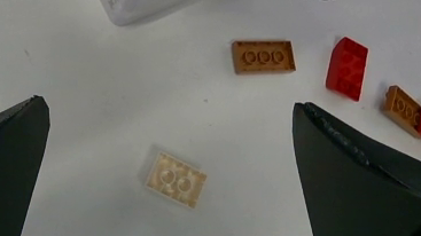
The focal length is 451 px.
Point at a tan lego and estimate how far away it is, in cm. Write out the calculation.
Pixel: (175, 179)
Opposite edges: (151, 167), (201, 190)
Size in pixels = sqrt((201 - 151)^2 + (190 - 167)^2) = 55 px
Actual size ≈ 4.6 cm
Depth = focal length * actual size / size in pixels = 451 * 4.6 / 55 = 37.7 cm
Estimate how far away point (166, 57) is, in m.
0.418
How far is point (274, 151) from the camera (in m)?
0.431
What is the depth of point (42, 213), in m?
0.345
